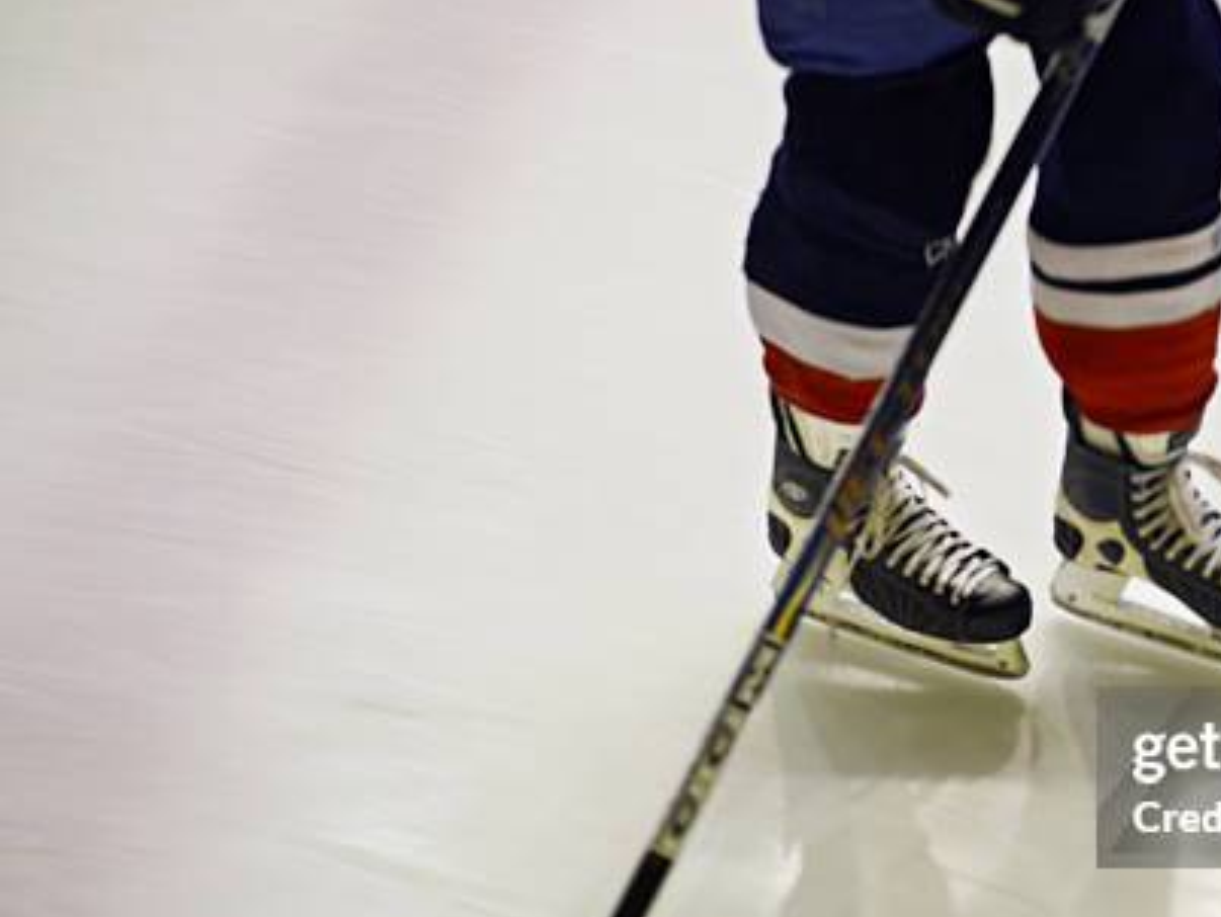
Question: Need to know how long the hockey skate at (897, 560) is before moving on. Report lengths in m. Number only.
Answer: 0.32

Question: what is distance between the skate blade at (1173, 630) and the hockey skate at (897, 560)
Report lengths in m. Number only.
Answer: 0.29

